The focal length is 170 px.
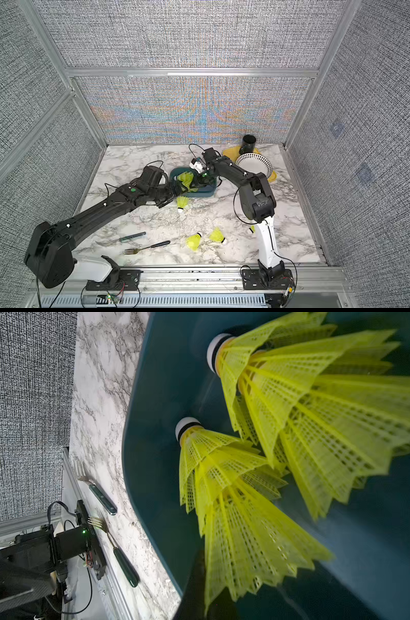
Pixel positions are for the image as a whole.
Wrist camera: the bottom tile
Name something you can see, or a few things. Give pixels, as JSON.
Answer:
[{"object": "shuttlecock", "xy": [245, 533]}]

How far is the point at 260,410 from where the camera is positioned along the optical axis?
0.08 meters

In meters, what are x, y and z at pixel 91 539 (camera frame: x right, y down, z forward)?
(-0.278, 0.167, 0.428)

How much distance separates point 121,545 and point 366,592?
35.4cm

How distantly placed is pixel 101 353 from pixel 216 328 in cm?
30.4

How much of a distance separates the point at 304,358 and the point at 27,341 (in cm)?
63.0

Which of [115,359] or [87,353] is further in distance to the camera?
[87,353]

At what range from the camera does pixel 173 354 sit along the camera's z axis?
0.396 ft

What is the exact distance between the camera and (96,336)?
326 millimetres

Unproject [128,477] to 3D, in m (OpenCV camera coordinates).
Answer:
(-0.063, 0.008, 0.142)

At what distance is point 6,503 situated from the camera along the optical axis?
1.933 ft

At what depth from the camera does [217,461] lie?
0.320 feet

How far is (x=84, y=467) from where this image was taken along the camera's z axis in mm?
449

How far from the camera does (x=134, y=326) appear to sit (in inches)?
9.39

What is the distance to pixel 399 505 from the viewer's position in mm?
87

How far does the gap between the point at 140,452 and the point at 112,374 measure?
0.748 feet

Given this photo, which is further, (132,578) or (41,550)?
(41,550)

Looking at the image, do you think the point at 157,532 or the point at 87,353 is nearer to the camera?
the point at 157,532
